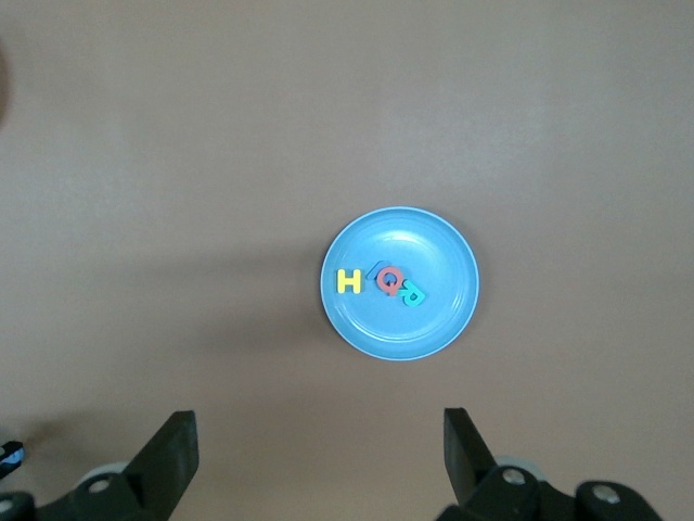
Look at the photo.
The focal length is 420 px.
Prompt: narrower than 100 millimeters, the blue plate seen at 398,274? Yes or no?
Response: No

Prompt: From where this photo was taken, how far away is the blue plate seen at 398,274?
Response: 0.533 meters

